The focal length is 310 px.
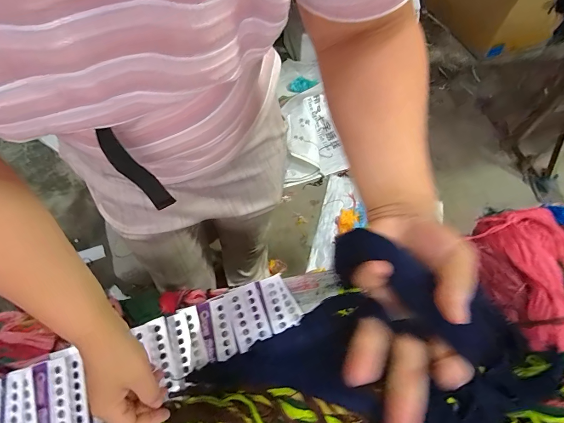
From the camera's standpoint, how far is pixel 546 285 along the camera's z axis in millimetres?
503

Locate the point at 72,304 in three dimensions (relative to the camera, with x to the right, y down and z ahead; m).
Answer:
(-0.215, 0.096, 0.318)

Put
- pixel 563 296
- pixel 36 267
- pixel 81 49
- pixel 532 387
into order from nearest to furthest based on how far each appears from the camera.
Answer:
pixel 81 49 < pixel 36 267 < pixel 532 387 < pixel 563 296

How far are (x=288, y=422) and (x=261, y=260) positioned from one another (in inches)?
25.15

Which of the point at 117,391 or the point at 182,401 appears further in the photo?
the point at 182,401

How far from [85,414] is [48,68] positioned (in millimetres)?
425

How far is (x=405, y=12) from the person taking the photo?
0.277 m

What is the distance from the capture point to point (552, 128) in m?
1.324

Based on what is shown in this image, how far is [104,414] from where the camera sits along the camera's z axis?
318 mm

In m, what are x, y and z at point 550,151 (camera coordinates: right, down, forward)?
(1.151, -0.259, 1.330)

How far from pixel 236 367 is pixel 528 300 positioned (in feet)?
1.576

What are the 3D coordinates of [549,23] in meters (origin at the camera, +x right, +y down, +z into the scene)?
(1.265, -0.887, 1.466)

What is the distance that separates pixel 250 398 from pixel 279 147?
396 mm

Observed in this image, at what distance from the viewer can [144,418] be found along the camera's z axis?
0.349 meters

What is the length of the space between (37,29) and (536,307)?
0.680 meters

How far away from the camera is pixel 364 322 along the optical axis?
23.1cm

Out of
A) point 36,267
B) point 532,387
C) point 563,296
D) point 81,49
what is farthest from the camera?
point 563,296

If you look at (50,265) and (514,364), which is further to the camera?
(514,364)

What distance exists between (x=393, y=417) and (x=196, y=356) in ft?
1.161

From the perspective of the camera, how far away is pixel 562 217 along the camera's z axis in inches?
23.08

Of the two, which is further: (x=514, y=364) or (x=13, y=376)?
(x=514, y=364)

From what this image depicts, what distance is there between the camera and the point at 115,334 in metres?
0.340

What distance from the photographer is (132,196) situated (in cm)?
48.5
